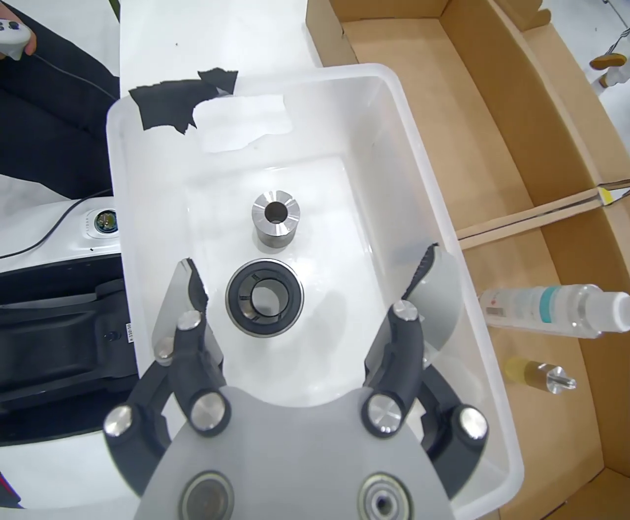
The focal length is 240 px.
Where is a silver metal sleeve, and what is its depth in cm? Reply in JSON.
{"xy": [275, 217], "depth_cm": 18.8}
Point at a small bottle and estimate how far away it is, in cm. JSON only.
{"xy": [550, 310], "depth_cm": 16.4}
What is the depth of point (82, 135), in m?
0.434
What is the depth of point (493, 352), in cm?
13.2
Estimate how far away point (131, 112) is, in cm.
14.5
